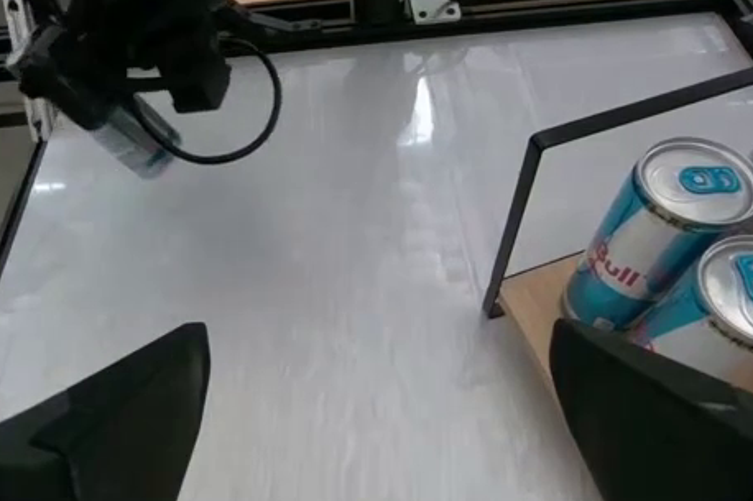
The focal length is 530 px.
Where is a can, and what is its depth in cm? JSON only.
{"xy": [694, 188], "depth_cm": 23.7}
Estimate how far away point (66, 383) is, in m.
0.41
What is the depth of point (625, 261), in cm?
26.9
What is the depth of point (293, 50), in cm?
59.8
